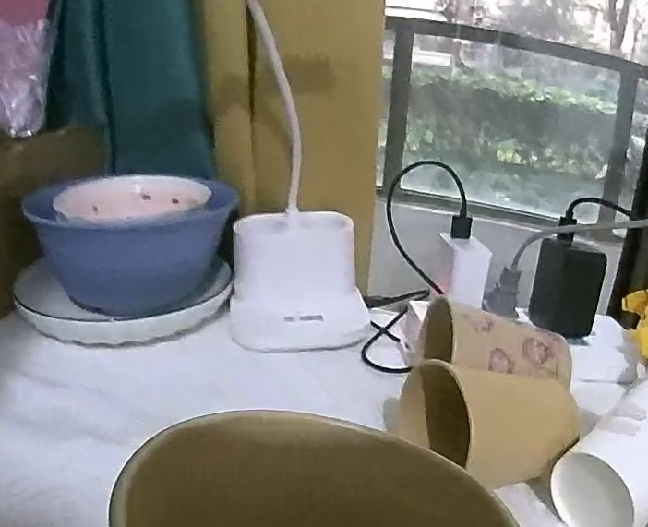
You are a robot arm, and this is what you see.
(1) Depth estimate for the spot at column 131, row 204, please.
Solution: 463 millimetres.
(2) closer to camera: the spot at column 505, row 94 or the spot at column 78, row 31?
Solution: The spot at column 78, row 31 is closer.
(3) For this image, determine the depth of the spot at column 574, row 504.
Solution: The spot at column 574, row 504 sits about 244 millimetres away.
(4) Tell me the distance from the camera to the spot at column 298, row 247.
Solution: Maybe 424 millimetres.
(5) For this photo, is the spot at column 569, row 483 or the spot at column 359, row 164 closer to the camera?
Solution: Should be the spot at column 569, row 483.
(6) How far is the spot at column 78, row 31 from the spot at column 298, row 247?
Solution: roughly 312 millimetres
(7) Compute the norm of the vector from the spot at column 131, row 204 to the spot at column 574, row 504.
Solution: Roughly 398 millimetres.
